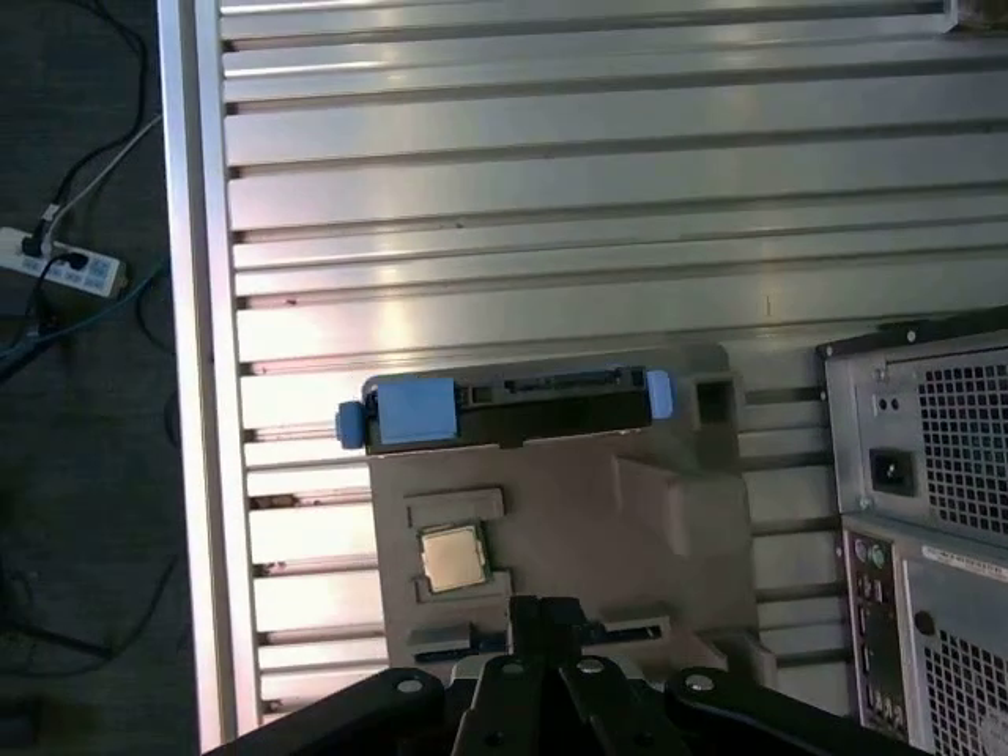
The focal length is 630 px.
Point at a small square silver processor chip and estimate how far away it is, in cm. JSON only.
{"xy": [452, 555], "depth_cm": 34.9}
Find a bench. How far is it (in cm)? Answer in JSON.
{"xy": [552, 158], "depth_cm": 38.1}
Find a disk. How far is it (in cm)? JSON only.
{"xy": [520, 407], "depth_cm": 21.9}
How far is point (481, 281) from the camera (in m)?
0.38
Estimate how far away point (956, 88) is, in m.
0.39
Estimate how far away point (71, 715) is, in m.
1.17
